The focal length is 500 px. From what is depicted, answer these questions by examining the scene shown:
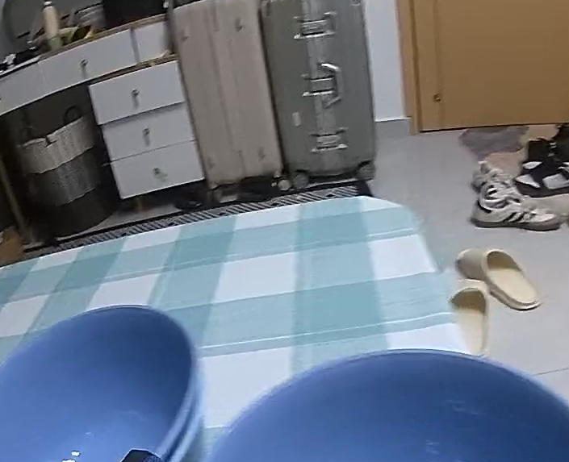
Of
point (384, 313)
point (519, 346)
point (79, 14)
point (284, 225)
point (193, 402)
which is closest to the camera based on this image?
point (193, 402)

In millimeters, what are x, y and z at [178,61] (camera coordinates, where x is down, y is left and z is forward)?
(-683, 437, 1874)

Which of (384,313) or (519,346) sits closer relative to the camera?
(384,313)

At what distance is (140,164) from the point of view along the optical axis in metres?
2.076

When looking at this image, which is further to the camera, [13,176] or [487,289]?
[13,176]

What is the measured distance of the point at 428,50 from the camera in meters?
2.330

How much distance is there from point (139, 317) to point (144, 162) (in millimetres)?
1862

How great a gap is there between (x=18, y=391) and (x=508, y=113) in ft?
8.700

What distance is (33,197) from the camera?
7.182ft

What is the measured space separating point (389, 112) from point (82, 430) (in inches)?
94.46

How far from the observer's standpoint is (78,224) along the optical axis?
2168 millimetres

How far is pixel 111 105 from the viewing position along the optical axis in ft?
6.398

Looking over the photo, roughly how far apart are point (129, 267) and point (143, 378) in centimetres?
32.1

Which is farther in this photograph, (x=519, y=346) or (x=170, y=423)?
(x=519, y=346)

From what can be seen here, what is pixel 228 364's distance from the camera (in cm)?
41.4

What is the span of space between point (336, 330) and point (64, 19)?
226.4cm

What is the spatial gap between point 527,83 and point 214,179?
5.549 ft

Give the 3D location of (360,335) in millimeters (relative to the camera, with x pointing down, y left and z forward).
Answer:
(88, -64, 411)

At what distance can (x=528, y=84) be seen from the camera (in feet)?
7.721

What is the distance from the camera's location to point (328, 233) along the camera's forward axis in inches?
23.27

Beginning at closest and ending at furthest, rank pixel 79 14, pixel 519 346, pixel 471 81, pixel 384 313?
pixel 384 313 → pixel 519 346 → pixel 79 14 → pixel 471 81

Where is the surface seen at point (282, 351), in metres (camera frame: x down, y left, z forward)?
(0.102, 0.002, 0.414)

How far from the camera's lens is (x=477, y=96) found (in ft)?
7.901
